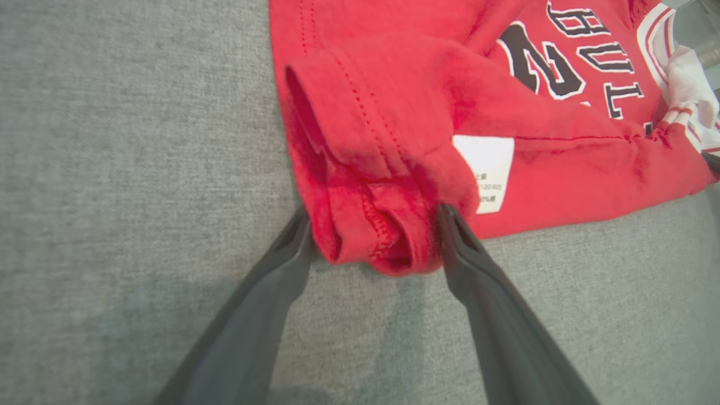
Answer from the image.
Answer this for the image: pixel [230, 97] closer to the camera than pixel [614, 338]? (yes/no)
Yes
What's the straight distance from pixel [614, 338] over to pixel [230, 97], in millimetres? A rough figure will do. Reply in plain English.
Around 217 mm, point to point.
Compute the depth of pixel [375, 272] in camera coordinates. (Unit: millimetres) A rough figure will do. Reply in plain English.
It's roughly 104 mm from the lens.
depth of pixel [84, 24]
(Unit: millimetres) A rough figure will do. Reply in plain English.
It's 87 mm away.
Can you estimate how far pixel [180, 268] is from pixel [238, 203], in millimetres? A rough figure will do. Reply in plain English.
About 24 mm apart.
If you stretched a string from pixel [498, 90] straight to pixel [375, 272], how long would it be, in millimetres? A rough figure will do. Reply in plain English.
About 87 mm apart.
